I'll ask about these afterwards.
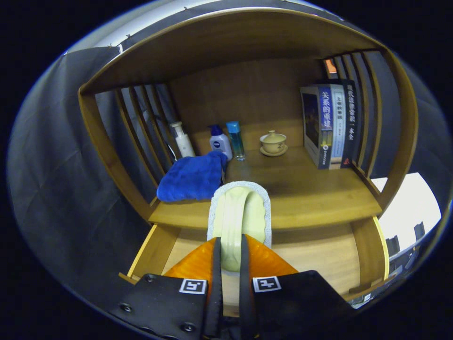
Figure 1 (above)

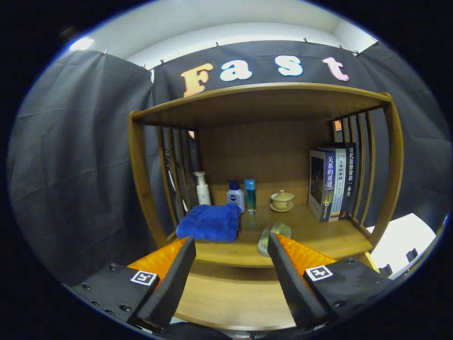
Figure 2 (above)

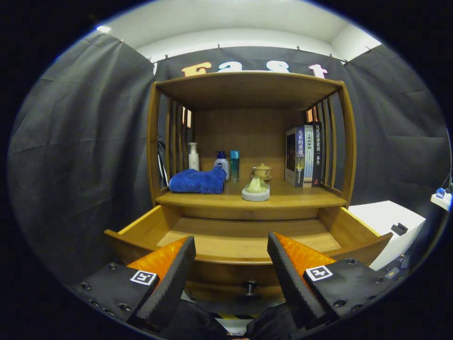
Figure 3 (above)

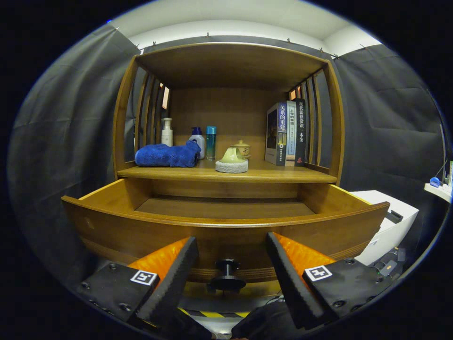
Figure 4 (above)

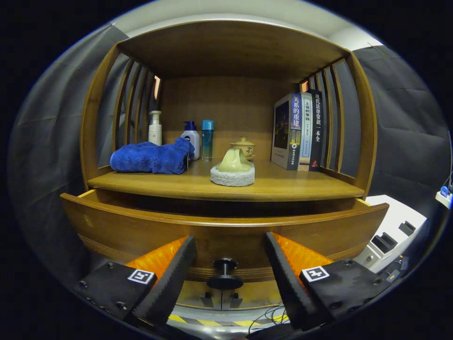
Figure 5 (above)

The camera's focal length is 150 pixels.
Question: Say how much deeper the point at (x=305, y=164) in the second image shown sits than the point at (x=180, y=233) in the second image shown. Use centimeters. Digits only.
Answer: 16.6

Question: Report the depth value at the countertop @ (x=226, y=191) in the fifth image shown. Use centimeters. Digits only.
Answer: 21.7

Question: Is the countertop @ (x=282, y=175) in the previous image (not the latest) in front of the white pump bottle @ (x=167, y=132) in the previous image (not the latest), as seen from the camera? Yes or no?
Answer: yes

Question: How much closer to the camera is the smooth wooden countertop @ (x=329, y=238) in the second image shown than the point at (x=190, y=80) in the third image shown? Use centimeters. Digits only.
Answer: 6.7

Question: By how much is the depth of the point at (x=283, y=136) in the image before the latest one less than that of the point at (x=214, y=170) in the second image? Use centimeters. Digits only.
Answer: 18.5

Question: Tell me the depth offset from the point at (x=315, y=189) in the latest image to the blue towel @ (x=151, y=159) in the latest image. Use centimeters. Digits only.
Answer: 5.9

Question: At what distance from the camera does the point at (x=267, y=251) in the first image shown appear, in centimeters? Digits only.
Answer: 10.0

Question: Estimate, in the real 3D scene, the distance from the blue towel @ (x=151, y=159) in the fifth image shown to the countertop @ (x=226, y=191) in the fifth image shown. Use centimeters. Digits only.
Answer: 17.4

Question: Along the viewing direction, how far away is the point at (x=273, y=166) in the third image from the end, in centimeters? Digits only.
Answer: 70.2

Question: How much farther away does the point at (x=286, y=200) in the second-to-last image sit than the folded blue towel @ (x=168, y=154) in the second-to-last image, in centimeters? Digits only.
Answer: 8.2

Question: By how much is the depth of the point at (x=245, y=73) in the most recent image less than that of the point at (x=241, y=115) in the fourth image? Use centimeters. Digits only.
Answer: 17.4

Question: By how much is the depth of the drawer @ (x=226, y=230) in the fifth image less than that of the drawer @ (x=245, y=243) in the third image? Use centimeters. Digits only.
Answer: 23.6

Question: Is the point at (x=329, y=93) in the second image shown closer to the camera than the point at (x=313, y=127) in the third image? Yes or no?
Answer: yes

